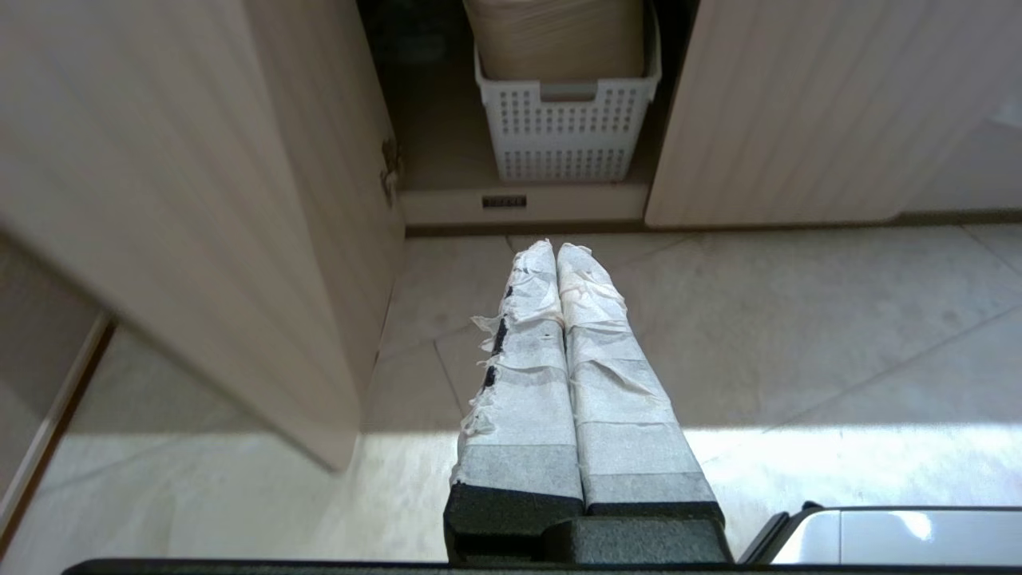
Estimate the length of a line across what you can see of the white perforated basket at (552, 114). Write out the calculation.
Physical size ≈ 24.3 cm
Edges: (489, 126), (654, 95)
Size in pixels = √((654 - 489)² + (126 - 95)²) = 168 px
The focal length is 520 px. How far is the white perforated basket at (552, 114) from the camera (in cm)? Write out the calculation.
Depth = focal length × physical size / size in pixels = 520 × 24.3 / 168 = 75.2 cm
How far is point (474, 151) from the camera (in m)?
0.930
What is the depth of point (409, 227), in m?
0.898
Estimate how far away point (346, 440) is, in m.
0.638
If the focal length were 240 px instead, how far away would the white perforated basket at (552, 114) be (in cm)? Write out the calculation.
Depth = focal length × physical size / size in pixels = 240 × 24.3 / 168 = 34.7 cm
